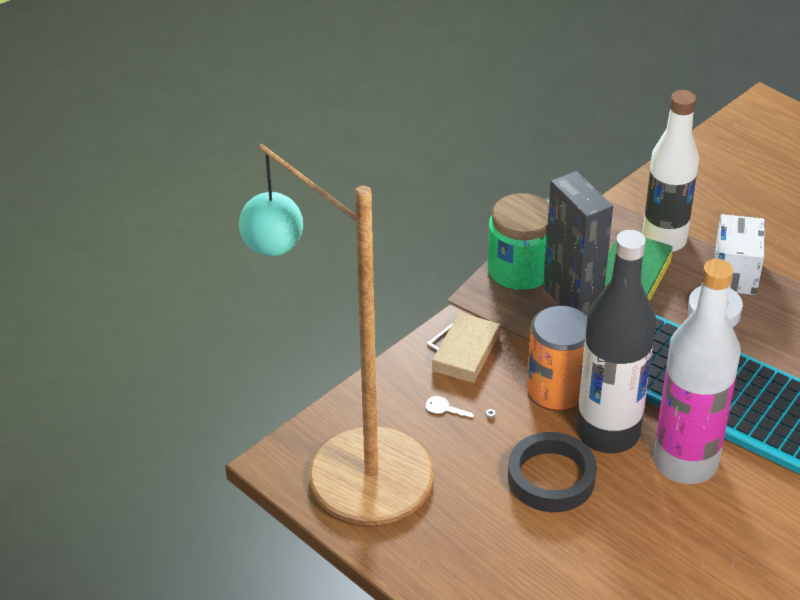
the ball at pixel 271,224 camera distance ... 5.5 ft
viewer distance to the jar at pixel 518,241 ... 6.8 ft
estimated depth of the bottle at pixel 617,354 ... 6.0 ft
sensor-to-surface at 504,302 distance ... 6.9 ft
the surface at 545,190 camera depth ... 11.3 ft
